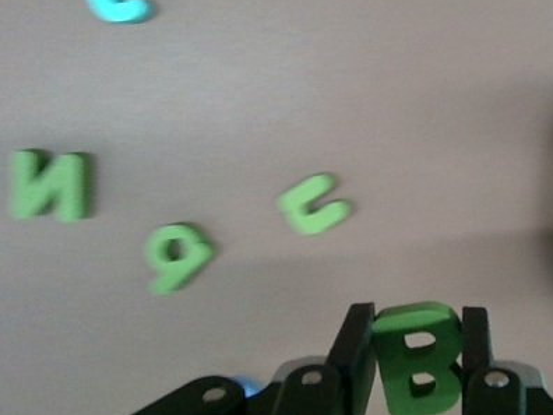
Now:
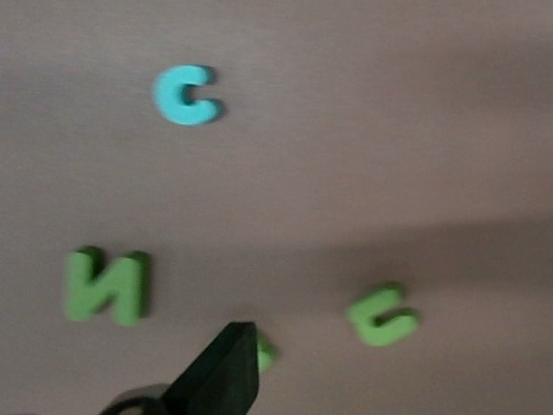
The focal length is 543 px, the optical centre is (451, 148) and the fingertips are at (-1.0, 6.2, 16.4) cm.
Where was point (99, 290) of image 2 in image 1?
[43, 187]
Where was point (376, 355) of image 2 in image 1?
[310, 244]
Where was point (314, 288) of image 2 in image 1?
[249, 180]
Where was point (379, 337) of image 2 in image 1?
[311, 225]
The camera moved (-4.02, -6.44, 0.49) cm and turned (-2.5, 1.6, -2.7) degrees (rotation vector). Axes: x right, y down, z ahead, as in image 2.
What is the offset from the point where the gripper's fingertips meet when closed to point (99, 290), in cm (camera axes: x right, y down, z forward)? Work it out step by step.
In image 1: (43, 187)
Lens distortion: small
With the camera's turn undone = (43, 187) rotated by (2.5, -1.6, 2.7) degrees = (19, 144)
Parallax in y = 144 − 290 = -146 px
Pixels from centre = 144 − 148 = -4 px
Depth = (focal length × move down − pixels from centre × move ahead) / parallax = (543 × (-6.44) − (-4) × 0.49) / (-146) = (-3496.92 − (-1.96)) / (-146) = -3494.96 / (-146) = 23.9 cm
Right of the camera = (x − centre x) × depth / focal length = (99 − 451) × 23.9 / 543 = -15.5 cm
Down from the camera = (y − centre y) × depth / focal length = (290 − 148) × 23.9 / 543 = 6.3 cm
Offset = (right, down, depth) − fingertips = (-15.5, 6.3, 23.9) − (-1.0, 6.2, 16.4) = (-14.5, 0.1, 7.5) cm
Between the fingers? no
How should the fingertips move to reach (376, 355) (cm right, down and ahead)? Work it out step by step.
In image 1: (310, 244)
Lens distortion: small
With the camera's turn undone = (310, 244) rotated by (2.5, -1.6, 2.7) degrees = (291, 213)
Parallax in y = 213 − 355 = -142 px
Pixels from centre = 213 − 148 = 65 px
Depth = (focal length × move down − pixels from centre × move ahead) / parallax = (543 × (-6.44) − 65 × 0.49) / (-142) = (-3496.92 − 31.85) / (-142) = -3528.77 / (-142) = 24.9 cm
Right of the camera = (x − centre x) × depth / focal length = (376 − 451) × 24.9 / 543 = -3.4 cm
Down from the camera = (y − centre y) × depth / focal length = (355 − 148) × 24.9 / 543 = 9.5 cm
Offset = (right, down, depth) − fingertips = (-3.4, 9.5, 24.9) − (-1.0, 6.2, 16.4) = (-2.4, 3.3, 8.5) cm
Between the fingers? no
